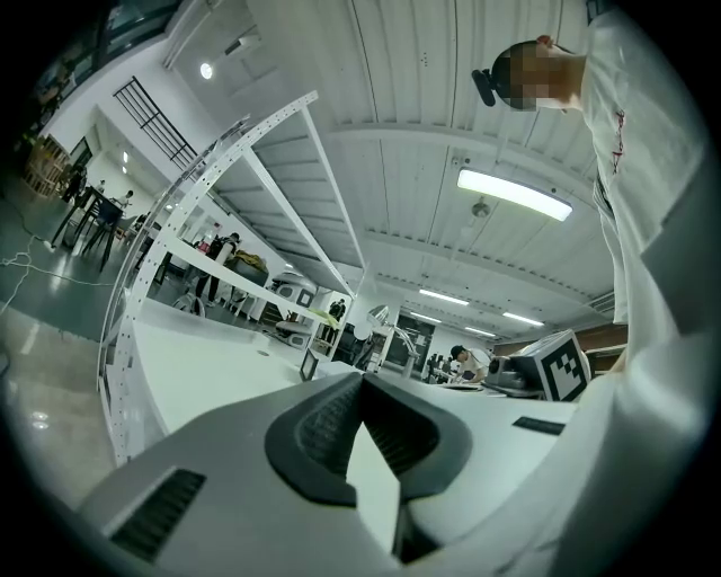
1. Depth to the surface at (468, 228), please.
(1) 9.2 ft (2) 3.8 ft (3) 5.9 ft
(3)
2. How far off is the surface at (468, 228) from the surface at (401, 131)?
(1) 2.2 ft (2) 4.3 ft
(2)
3. How far from the camera would you say the surface at (394, 219) is?
(1) 5.1 ft (2) 8.4 ft
(2)
4. Judge whether the surface at (273, 268) lies more than 20 ft away from the camera.
(1) No (2) Yes
(1)
